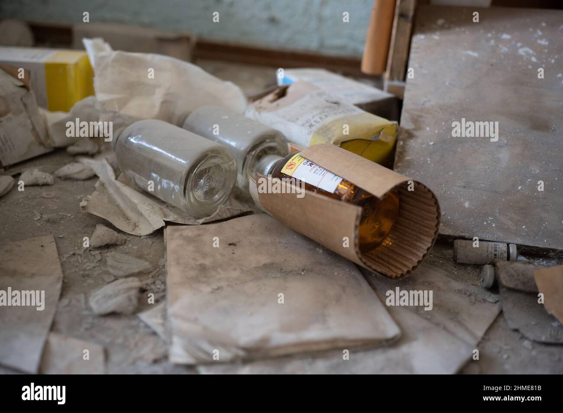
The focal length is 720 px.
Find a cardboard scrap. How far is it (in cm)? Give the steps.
Location: (388, 359)
Edge pixels: (202, 372), (469, 345)
Size in pixels = √((469 - 202)² + (372 - 345)²) = 268 px
True size ≈ 21.6 cm
Depth = focal length · true size / size in pixels = 720 · 21.6 / 268 = 58.0 cm
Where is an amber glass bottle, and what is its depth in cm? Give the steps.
Location: (342, 191)
Edge pixels: (268, 156), (392, 227)
Size in pixels = √((392 - 268)² + (227 - 156)²) = 143 px
True size ≈ 13.3 cm
Depth = focal length · true size / size in pixels = 720 · 13.3 / 143 = 67.0 cm
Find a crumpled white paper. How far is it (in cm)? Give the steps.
Location: (140, 204)
Edge pixels: (85, 196), (250, 210)
Size in pixels = √((250 - 85)² + (210 - 196)²) = 166 px
True size ≈ 16.9 cm
Depth = focal length · true size / size in pixels = 720 · 16.9 / 166 = 73.3 cm
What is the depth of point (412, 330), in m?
0.61
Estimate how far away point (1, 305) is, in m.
0.60
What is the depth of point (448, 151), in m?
0.79
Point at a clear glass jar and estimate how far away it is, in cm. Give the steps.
Location: (176, 165)
Edge pixels: (114, 138), (230, 192)
Size in pixels = √((230 - 114)² + (192 - 138)²) = 128 px
True size ≈ 12.8 cm
Depth = focal length · true size / size in pixels = 720 · 12.8 / 128 = 72.0 cm
